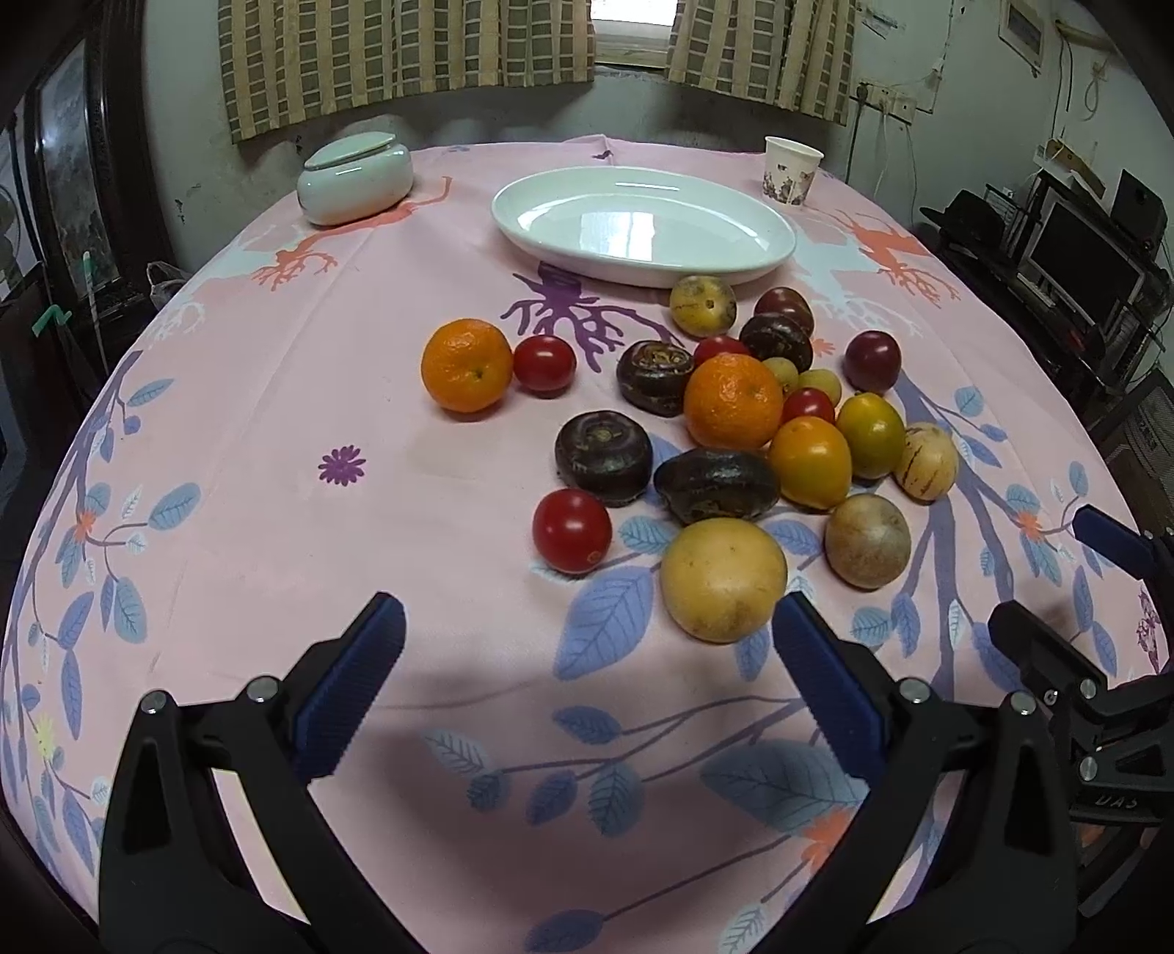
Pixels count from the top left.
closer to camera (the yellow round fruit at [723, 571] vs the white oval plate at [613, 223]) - the yellow round fruit
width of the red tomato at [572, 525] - 0.029 meters
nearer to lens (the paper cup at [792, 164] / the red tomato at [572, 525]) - the red tomato
